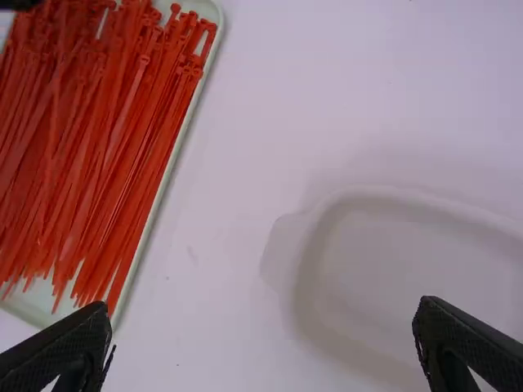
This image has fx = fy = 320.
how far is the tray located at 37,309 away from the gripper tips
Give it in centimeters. The distance separating the tray located at 37,309 from the fingertips is 34.8 centimeters.
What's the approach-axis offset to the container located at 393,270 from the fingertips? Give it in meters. Moving straight along its axis, the tool tip reaches the level of the container located at 393,270 after 0.145 meters.
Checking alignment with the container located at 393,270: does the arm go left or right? In this image, the container located at 393,270 sits on the gripper's right.
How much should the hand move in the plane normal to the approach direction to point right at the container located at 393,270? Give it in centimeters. The sideways and vertical offset from the gripper's axis to the container located at 393,270 is 10.8 centimeters right and 9.7 centimeters down.
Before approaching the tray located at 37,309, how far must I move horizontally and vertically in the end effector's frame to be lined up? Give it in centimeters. In the gripper's own frame, pointing the fingers straight at the tray located at 37,309 calls for a shift of 23.9 centimeters left and 17.8 centimeters down.
